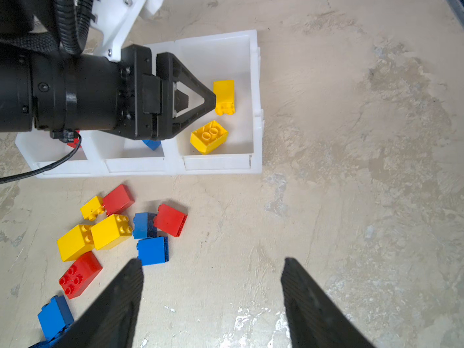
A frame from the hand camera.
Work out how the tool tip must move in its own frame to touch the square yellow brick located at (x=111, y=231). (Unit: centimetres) left 13.8, down 15.2, forward 16.9
